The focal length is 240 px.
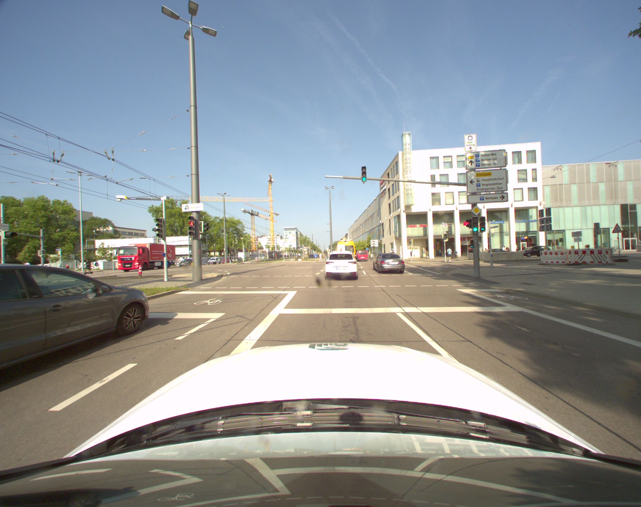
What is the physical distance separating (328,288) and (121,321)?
23.0 feet

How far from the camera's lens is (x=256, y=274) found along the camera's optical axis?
16.6 meters

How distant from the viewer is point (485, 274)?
13.7 metres

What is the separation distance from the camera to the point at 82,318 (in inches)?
144

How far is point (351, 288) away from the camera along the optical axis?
10.1 meters

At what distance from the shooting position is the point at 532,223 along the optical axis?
159ft

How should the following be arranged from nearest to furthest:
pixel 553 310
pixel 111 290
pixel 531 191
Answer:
pixel 111 290, pixel 553 310, pixel 531 191

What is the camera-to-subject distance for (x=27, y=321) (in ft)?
10.00

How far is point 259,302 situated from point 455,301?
600 centimetres

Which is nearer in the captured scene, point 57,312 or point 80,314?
point 57,312

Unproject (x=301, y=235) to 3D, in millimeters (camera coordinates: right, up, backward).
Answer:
(-5334, 3786, -54833)

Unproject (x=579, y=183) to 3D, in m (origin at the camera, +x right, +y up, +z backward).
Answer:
(50.56, 13.56, -47.73)

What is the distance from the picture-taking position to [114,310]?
4.20 m

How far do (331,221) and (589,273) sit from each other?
129 feet

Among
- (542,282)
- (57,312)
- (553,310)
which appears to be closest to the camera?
(57,312)

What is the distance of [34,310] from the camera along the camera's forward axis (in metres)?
3.14

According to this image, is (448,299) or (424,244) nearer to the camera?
(448,299)

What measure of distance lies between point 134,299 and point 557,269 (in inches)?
805

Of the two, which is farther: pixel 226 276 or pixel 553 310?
pixel 226 276

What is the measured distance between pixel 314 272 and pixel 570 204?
59.0 m

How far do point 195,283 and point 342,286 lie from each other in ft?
24.7

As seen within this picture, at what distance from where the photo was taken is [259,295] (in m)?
8.71

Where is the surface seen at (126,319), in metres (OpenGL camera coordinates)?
(-3.73, -1.25, -4.51)
